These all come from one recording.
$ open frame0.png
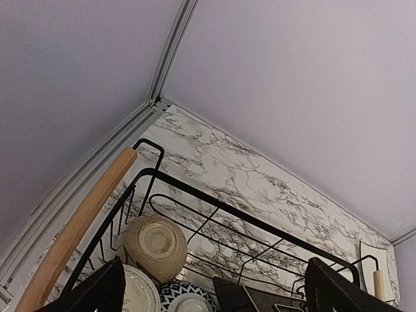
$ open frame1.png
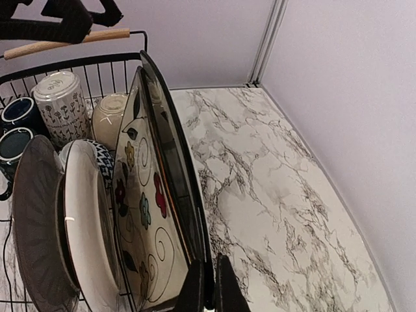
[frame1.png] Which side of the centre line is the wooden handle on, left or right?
Left.
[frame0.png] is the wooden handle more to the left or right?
Left.
